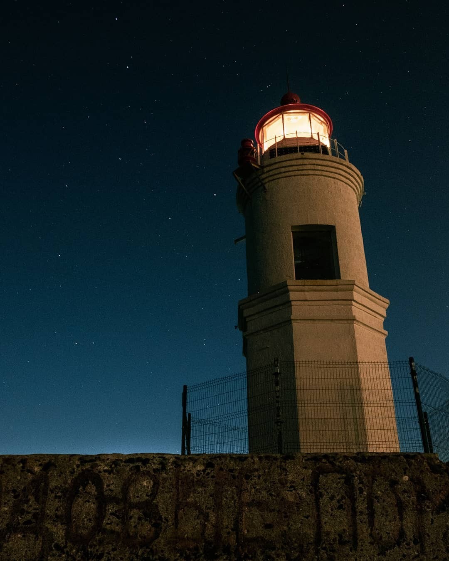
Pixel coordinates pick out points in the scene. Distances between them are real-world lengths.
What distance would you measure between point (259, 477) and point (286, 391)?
25.8ft

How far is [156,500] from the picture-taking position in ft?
11.3

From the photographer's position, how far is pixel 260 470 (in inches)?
139

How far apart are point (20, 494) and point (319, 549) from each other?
6.44ft

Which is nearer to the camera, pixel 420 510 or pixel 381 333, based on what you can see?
pixel 420 510

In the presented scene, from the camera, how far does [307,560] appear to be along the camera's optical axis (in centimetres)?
335

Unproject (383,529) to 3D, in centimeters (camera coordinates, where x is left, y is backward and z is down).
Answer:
(-104, -342, 162)

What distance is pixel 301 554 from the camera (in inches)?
132

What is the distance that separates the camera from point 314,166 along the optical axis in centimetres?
1380

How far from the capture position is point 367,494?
3.49 metres

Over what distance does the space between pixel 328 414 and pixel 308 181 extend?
19.7ft

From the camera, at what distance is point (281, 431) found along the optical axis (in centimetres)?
910

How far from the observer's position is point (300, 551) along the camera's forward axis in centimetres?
336

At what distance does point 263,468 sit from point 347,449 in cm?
782

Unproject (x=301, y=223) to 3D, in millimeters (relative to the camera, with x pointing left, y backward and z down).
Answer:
(-1936, -13172, -1435)

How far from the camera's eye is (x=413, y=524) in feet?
11.2

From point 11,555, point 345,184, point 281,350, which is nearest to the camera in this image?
point 11,555

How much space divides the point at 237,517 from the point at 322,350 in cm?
845

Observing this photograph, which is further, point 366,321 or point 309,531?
point 366,321

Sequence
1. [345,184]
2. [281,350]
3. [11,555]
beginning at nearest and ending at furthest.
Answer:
[11,555]
[281,350]
[345,184]

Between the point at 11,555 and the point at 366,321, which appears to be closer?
the point at 11,555

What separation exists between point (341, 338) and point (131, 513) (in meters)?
8.95

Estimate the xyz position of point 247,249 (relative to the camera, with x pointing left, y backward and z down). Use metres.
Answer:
(-0.62, -14.17, -0.84)
